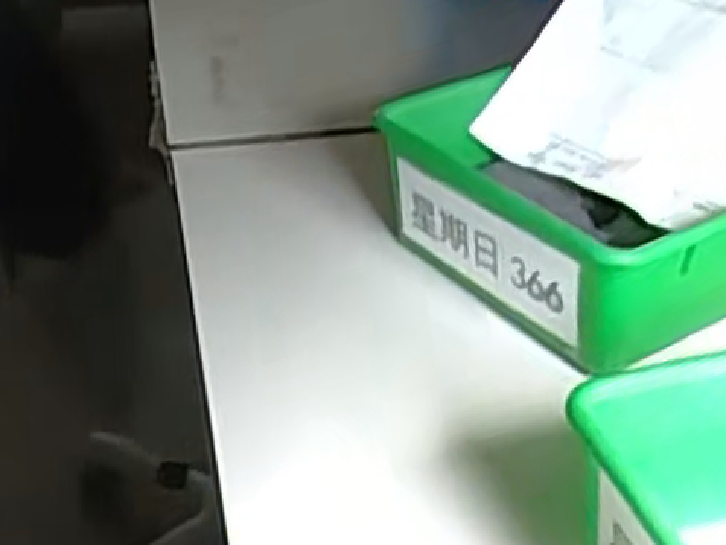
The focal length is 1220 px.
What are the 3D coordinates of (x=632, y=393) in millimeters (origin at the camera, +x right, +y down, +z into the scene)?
(80, 36, 365)

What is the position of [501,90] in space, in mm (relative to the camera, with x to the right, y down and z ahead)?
(63, -82, 551)

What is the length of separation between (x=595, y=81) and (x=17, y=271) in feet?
2.945

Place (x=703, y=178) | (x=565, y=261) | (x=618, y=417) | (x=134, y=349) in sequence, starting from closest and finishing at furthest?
(x=618, y=417), (x=565, y=261), (x=703, y=178), (x=134, y=349)

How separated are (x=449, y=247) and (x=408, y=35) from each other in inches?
13.55

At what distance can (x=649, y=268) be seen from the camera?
43.7 centimetres

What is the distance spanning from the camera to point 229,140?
2.092 ft

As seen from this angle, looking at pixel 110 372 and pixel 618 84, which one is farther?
pixel 110 372

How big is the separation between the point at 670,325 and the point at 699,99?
0.356ft

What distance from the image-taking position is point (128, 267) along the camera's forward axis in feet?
4.125

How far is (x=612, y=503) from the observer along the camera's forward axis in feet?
1.157

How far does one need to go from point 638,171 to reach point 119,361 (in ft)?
2.709

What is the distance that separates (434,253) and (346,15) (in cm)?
32.9

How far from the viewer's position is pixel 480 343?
469mm

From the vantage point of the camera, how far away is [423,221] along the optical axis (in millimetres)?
526

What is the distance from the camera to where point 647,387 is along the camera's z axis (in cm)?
36.7

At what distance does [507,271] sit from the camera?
19.14 inches

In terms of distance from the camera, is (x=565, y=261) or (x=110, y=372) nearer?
(x=565, y=261)

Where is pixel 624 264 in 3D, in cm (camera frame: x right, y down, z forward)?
(9.2, -0.3, 43.0)

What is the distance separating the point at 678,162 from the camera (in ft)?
1.694

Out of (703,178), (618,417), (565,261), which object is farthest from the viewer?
(703,178)

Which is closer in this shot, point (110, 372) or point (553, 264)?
point (553, 264)

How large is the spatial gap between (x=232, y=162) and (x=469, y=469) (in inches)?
10.34
